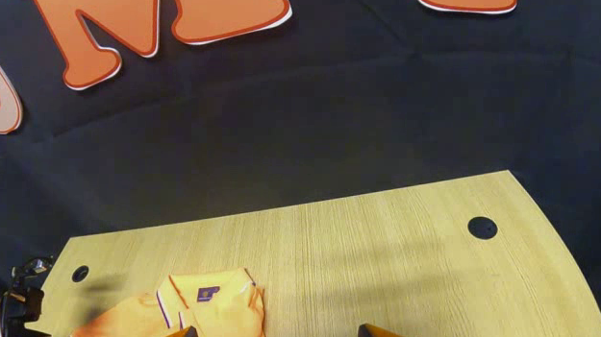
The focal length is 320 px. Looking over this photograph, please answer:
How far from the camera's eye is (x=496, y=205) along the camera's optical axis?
49.0cm

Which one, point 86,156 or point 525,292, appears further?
point 86,156

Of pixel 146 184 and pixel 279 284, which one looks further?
pixel 146 184

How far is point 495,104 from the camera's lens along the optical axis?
16.70 inches

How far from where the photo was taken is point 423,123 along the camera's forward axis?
1.529ft

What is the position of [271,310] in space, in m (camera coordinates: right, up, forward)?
(-0.039, -0.238, 0.411)

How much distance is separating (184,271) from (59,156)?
374 millimetres

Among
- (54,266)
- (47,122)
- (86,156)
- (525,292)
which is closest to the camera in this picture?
(525,292)

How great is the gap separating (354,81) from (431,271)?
332 mm

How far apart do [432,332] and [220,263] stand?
0.38 m

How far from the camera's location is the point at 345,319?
375 millimetres

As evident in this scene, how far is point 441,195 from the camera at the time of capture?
0.55 meters

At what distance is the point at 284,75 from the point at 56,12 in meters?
0.37

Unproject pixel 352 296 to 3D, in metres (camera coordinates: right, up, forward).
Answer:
(0.079, -0.207, 0.408)

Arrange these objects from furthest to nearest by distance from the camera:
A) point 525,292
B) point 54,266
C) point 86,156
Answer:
point 54,266, point 86,156, point 525,292

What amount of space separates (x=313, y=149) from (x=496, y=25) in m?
0.38

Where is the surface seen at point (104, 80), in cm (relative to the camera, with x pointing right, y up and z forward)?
(-29.2, 16.5, 38.7)

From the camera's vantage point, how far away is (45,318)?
1.383 ft

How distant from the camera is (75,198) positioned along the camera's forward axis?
0.57 meters

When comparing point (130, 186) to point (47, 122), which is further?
point (130, 186)

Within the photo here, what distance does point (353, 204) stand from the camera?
0.58 metres

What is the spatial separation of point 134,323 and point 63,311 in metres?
0.22

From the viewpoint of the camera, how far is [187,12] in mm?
326
